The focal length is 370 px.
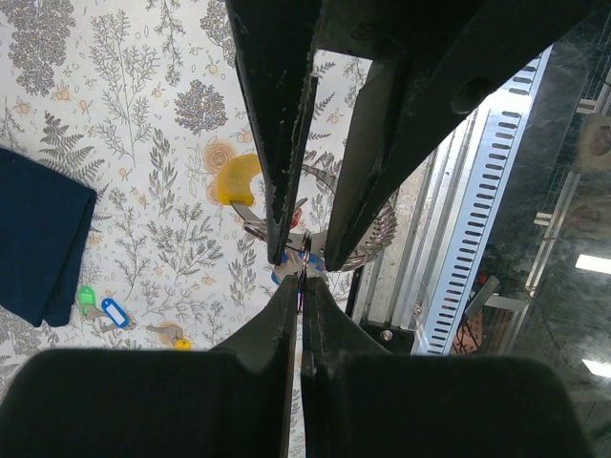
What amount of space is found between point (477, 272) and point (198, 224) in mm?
343

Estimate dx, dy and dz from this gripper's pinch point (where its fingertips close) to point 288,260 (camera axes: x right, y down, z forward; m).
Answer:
(-0.004, -0.008, -0.001)

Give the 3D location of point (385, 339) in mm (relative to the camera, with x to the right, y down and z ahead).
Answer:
(99, 134, 472)

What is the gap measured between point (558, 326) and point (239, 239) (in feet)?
1.315

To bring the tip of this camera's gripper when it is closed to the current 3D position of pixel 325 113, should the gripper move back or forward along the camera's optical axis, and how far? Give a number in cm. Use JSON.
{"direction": "forward", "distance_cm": 25.3}

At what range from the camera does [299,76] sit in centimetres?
8.1

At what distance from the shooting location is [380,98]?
100mm

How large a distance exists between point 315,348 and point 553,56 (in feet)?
1.367

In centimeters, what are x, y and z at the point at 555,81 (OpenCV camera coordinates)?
(24.5, -15.1, 36.3)

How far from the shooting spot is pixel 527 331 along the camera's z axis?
449mm

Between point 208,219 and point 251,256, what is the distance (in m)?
0.069

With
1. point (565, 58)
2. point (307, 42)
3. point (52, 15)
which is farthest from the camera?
point (52, 15)

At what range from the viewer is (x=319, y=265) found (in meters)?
0.149

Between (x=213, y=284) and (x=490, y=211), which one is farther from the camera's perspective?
(x=213, y=284)

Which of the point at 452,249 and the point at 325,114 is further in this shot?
the point at 452,249

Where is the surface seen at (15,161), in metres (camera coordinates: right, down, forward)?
(-0.358, -0.089, 0.450)

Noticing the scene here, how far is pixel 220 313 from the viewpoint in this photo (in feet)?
1.639

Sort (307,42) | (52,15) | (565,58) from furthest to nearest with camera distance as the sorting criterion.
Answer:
(52,15)
(565,58)
(307,42)

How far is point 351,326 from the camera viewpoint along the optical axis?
90mm

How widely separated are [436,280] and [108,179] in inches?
16.61

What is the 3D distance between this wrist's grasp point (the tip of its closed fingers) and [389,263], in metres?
0.314

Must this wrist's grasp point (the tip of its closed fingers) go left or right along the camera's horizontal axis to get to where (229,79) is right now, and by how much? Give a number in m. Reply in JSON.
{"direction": "left", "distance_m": 0.082}

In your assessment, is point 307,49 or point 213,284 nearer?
point 307,49

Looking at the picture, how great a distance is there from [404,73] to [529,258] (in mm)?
410

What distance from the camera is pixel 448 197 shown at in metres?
0.414

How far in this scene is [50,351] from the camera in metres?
0.034

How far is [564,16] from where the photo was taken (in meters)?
0.065
